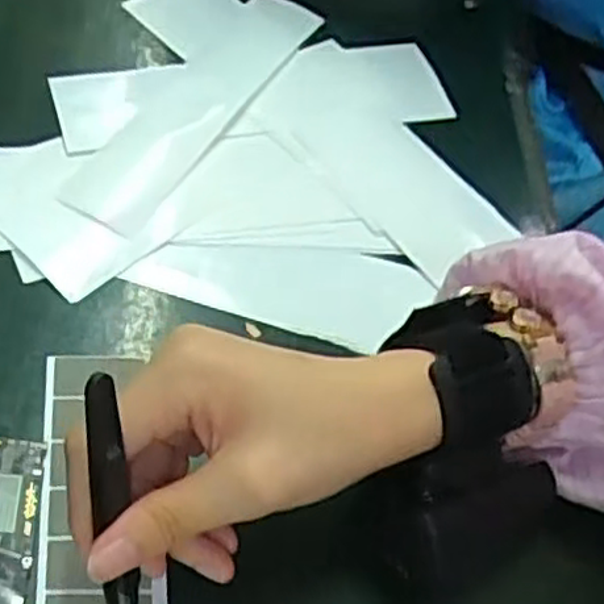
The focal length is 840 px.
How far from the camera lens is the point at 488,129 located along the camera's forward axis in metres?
0.507

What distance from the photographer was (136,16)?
20.22 inches

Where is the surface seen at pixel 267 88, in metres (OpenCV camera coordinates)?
(-0.021, -0.112, 0.481)

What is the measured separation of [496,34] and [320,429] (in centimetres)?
35.6

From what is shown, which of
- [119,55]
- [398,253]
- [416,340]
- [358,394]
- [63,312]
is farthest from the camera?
[119,55]

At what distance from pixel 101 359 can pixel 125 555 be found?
0.439ft

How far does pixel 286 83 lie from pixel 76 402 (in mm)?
231

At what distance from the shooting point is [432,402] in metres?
0.285

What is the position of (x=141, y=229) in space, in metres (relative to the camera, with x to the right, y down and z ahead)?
(-0.078, -0.035, 0.410)

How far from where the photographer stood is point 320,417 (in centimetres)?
26.3

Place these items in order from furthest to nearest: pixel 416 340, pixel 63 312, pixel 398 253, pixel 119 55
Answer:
pixel 119 55, pixel 398 253, pixel 63 312, pixel 416 340

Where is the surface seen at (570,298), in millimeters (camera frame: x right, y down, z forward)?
(91, 1, 316)

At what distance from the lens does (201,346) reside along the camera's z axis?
26.4cm

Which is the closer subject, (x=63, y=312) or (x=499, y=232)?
(x=63, y=312)

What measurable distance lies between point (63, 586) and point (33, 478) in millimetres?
47

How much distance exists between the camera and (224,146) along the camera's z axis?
45.1cm

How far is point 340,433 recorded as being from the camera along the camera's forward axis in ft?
0.865

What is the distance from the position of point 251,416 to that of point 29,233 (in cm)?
19.2

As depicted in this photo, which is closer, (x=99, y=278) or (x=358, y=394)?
(x=358, y=394)

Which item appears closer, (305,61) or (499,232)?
(499,232)

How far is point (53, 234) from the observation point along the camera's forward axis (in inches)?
15.51

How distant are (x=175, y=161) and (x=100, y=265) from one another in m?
0.079

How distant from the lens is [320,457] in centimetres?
26.0
